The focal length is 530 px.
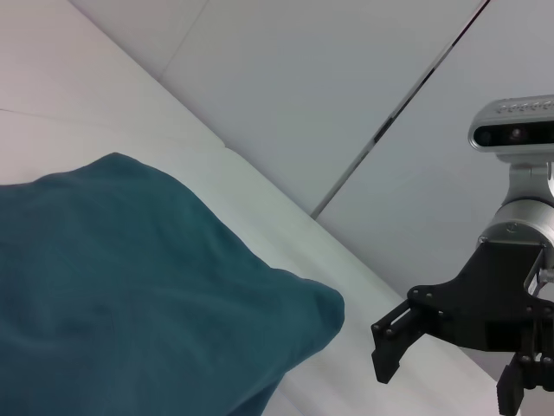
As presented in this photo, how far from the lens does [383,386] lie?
0.499 meters

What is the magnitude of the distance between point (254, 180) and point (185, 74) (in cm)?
25.2

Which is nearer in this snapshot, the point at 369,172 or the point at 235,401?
the point at 235,401

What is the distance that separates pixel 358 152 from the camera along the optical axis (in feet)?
2.689

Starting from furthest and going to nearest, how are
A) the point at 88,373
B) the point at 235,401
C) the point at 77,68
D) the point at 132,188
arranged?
the point at 77,68 > the point at 132,188 > the point at 235,401 > the point at 88,373

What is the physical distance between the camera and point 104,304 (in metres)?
0.333

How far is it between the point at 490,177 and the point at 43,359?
65.6cm

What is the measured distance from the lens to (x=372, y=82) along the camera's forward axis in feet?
2.618

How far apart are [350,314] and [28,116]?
39.1 cm

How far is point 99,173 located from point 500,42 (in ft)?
1.846

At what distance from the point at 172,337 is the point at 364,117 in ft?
1.816

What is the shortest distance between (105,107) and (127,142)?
0.085 m

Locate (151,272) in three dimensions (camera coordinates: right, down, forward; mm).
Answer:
(-90, 46, 400)

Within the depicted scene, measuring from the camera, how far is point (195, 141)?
2.577ft

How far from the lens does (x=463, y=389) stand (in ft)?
2.115

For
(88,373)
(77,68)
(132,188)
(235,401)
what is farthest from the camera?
(77,68)

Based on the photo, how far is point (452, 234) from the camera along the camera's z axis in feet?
2.567

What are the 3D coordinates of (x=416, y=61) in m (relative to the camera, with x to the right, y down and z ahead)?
(0.210, -0.217, 0.770)

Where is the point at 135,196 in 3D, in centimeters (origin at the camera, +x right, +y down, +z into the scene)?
(-12.6, -1.4, 48.9)

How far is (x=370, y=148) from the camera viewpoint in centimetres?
81.2

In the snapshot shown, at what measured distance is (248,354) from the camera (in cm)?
38.3

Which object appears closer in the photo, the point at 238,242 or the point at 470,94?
the point at 238,242
